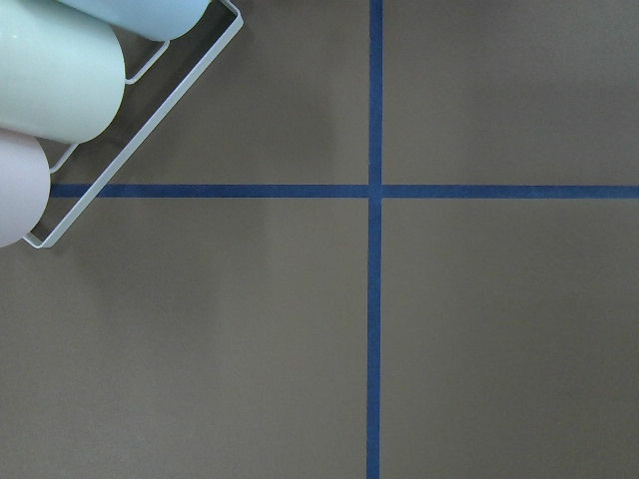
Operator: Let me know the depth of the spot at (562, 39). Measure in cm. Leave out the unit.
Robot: 34
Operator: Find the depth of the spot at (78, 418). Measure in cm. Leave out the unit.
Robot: 35
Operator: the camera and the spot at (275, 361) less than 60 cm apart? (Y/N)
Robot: Y
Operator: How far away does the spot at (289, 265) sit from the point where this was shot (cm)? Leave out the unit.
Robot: 34
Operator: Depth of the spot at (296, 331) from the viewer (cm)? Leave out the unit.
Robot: 34
